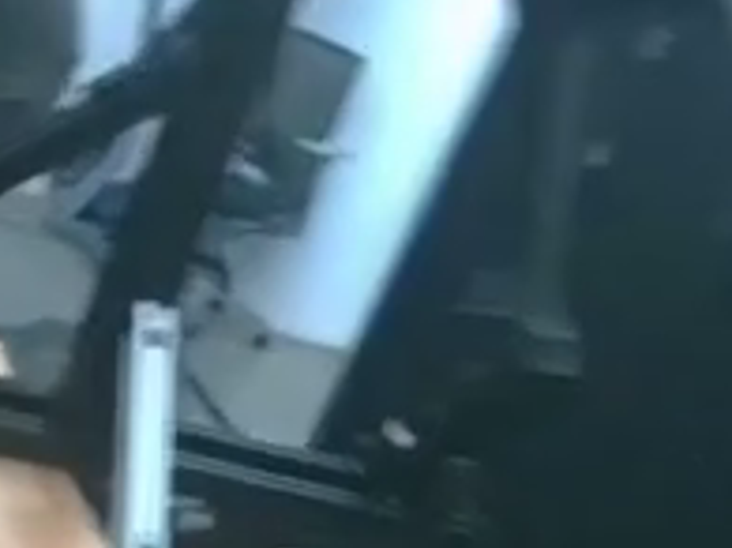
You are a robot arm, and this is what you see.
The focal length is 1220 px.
Can you measure the point at (35, 182) to the point at (613, 298), in centimetres? Format: JSON
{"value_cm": 37.6}
Depth of the point at (553, 197) from the viewer, in centimetres? Format: JSON
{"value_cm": 79.3}
From this vantage point, how far off is the point at (35, 182), in centimetres? Format: JSON
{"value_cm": 60.3}
